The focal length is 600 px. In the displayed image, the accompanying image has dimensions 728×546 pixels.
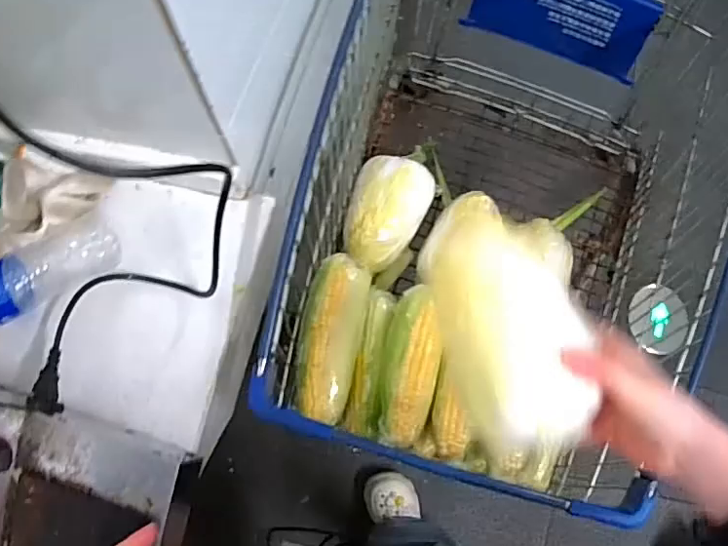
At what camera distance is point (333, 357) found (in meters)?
0.65

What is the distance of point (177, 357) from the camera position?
560 millimetres

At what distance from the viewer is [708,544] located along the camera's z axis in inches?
12.34

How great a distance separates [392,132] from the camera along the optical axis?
3.216 feet

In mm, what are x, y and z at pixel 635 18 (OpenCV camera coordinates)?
(381, -394, 765)

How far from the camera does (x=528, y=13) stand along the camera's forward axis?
0.82m

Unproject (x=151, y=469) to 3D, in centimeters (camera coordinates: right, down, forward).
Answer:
(-17.9, 15.5, 45.4)

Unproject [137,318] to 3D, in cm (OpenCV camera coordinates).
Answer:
(-22.7, 3.8, 57.0)

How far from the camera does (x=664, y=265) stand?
2.297ft

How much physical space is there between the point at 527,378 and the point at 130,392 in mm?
397

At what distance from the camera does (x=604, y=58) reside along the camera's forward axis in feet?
2.75

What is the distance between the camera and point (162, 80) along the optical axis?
0.60 meters

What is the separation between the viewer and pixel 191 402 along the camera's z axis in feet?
1.81
